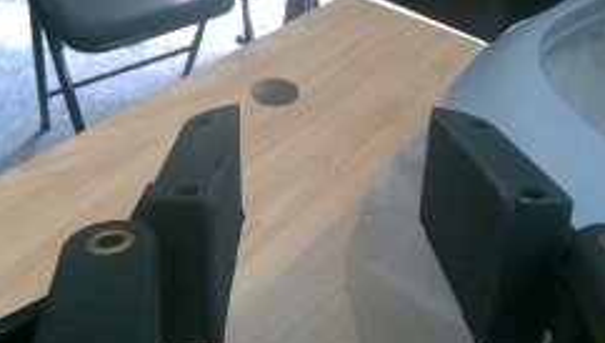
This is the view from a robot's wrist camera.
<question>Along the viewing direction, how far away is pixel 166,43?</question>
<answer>157.5 cm</answer>
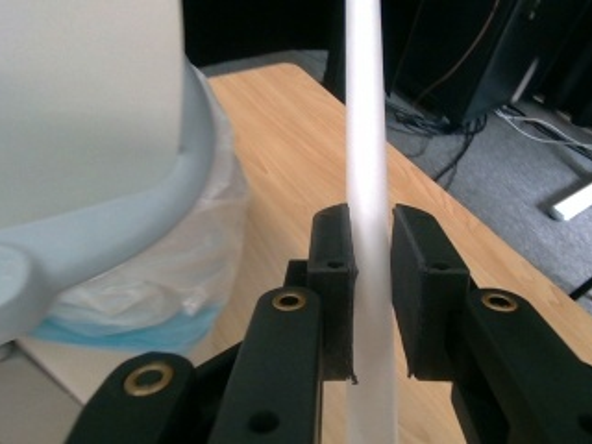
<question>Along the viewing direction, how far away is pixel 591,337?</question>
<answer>40.0 cm</answer>
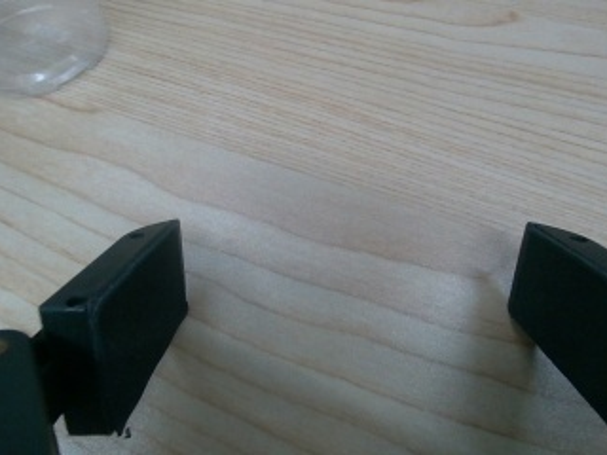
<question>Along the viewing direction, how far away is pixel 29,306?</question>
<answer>10.3 cm</answer>
